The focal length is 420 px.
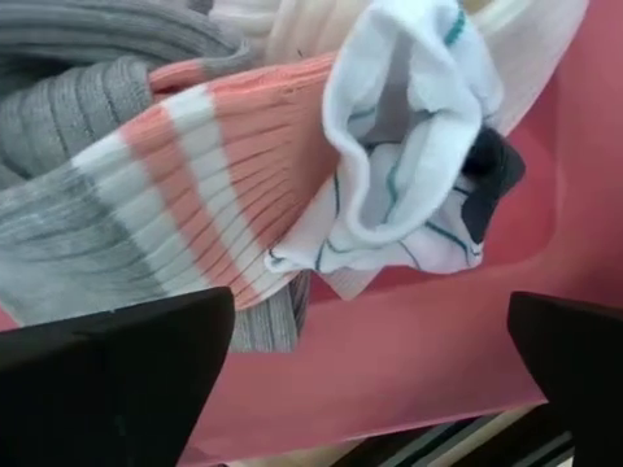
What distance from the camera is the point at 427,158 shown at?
95mm

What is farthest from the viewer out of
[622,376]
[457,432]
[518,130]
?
[457,432]

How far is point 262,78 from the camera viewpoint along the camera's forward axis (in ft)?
0.318

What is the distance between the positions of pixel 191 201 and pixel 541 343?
87 mm

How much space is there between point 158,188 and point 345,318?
117 millimetres

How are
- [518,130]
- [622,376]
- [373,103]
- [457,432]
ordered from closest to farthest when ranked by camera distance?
[622,376] → [373,103] → [518,130] → [457,432]

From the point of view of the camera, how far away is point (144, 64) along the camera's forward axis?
101 mm

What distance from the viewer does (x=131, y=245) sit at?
104 mm

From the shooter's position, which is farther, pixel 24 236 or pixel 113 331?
pixel 24 236

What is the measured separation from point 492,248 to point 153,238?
5.45 inches

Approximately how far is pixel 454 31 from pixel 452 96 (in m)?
0.013

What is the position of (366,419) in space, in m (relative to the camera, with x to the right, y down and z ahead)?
(0.020, 0.067, 0.150)

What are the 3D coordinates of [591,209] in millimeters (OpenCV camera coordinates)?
(111, -10, 161)

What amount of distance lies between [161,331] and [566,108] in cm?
15.7

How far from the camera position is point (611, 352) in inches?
2.79

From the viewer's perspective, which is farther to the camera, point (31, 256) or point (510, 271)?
point (510, 271)

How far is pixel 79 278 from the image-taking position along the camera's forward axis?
11.1 cm

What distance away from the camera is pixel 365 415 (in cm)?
15.1

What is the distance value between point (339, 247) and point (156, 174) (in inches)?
1.84

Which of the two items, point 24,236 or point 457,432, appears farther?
point 457,432

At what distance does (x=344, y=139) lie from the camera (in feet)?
0.313

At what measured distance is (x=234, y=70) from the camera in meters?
0.103

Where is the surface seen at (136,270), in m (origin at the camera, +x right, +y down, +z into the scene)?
(-0.044, 0.009, 0.109)
